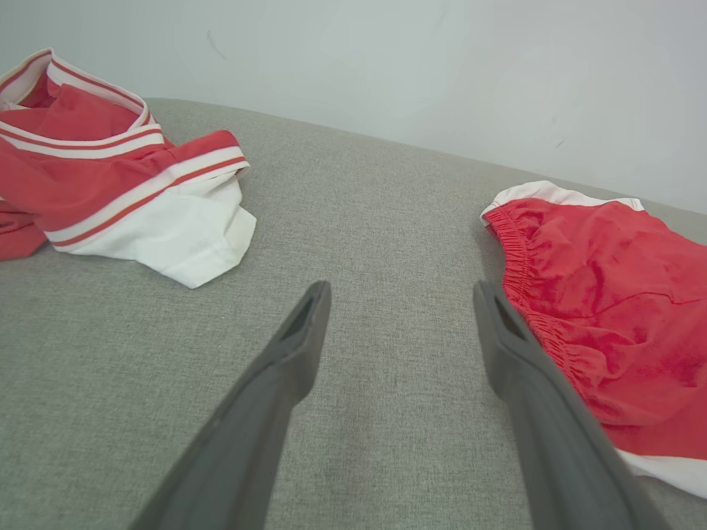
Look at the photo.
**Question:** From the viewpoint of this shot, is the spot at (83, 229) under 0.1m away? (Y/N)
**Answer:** N

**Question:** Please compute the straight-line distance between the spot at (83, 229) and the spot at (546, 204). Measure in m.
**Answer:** They're about 0.327m apart.

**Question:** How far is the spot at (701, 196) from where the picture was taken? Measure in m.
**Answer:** 0.630m from the camera.

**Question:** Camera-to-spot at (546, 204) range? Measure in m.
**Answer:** It's 0.289m away.

